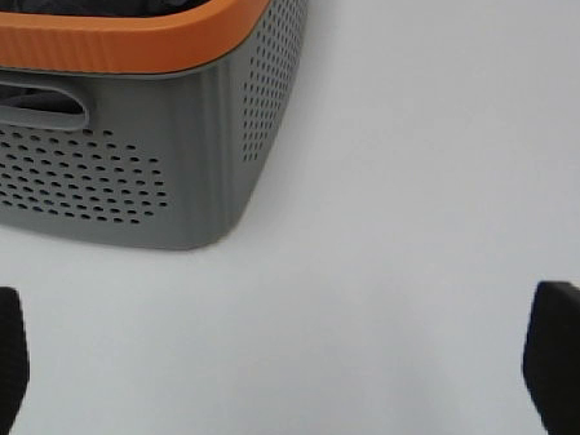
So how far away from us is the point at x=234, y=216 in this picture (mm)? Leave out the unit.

422

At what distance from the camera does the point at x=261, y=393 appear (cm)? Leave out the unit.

36.8

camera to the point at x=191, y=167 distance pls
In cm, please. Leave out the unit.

34.4

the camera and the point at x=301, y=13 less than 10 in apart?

no

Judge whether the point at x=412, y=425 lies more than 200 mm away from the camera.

yes

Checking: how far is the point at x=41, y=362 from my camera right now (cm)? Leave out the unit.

37.7

